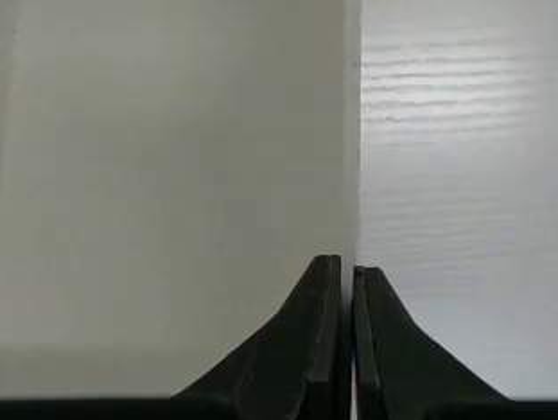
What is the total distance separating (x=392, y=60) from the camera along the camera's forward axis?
0.271 metres

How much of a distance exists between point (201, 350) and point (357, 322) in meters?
0.162

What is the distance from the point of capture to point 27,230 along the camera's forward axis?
26.3cm

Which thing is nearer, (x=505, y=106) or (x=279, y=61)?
(x=279, y=61)

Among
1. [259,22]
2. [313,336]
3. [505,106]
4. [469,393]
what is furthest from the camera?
[505,106]

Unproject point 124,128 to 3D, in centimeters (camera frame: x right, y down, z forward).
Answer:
(-5.5, -2.9, 25.9)

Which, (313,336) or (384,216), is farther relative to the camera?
(384,216)

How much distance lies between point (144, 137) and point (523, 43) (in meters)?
0.151

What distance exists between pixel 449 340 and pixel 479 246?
42mm

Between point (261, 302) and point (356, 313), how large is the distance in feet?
0.495

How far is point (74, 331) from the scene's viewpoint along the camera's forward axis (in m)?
0.264

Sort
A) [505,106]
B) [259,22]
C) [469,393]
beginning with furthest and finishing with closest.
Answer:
[505,106] → [259,22] → [469,393]

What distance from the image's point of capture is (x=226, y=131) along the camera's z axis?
25.7cm

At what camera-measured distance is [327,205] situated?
0.847 ft

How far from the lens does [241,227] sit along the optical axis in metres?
0.259

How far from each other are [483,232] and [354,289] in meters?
0.179

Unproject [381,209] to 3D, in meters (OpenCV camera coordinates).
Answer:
(0.042, 0.000, 0.284)

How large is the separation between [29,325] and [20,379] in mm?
19

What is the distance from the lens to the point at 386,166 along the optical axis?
280 millimetres

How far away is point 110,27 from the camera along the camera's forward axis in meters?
0.257

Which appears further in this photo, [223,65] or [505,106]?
[505,106]

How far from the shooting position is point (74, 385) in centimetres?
26.4

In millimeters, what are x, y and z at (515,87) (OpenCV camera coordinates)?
(95, -49, 274)
